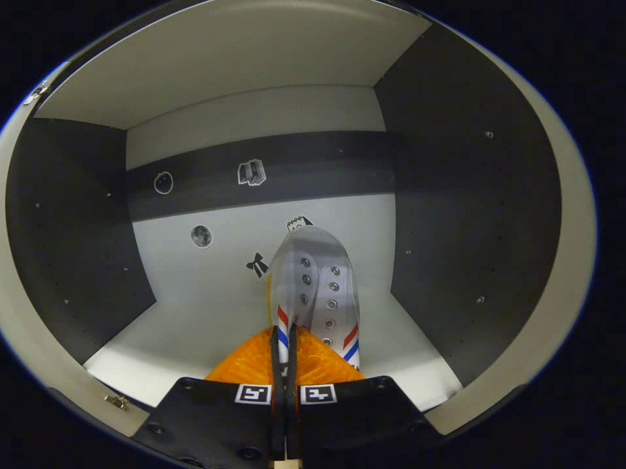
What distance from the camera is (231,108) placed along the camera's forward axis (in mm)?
267

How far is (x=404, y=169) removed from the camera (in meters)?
0.272

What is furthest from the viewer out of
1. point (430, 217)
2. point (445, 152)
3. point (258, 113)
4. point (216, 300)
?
point (216, 300)

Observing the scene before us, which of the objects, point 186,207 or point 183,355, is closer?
point 183,355

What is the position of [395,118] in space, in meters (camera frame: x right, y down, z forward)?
(0.132, -0.195, 0.252)

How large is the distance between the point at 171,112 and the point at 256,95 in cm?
15.9

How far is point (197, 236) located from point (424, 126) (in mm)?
379

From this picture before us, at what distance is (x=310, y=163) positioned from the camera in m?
0.303

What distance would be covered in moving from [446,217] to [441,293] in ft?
0.325

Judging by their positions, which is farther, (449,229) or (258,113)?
(258,113)

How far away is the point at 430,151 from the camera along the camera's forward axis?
0.199m

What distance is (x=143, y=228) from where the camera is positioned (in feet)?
0.961

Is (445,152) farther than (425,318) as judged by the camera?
No

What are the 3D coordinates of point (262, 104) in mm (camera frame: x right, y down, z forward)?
(-73, -243, 272)

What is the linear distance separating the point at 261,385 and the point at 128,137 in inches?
19.30

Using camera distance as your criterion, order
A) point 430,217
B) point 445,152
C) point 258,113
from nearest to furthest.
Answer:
point 445,152 < point 430,217 < point 258,113

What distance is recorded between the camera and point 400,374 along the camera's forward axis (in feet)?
0.548

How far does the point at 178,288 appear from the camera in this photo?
0.324 m

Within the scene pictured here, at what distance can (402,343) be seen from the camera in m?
0.219

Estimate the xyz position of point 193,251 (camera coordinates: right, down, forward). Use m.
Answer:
(-0.202, 0.032, 0.312)

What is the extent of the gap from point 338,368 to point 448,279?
176mm

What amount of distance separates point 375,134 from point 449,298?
0.290m

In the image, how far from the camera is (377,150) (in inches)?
12.05
